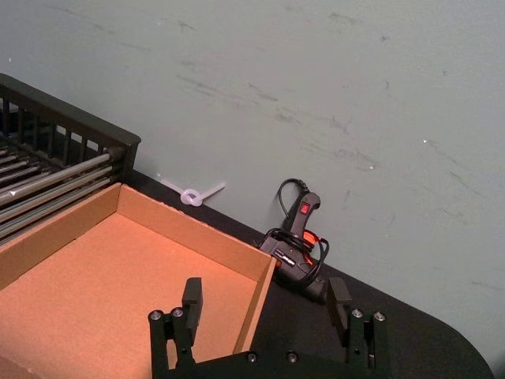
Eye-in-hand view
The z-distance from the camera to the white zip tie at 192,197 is 17.3 in.
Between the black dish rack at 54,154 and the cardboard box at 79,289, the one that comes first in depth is the cardboard box.
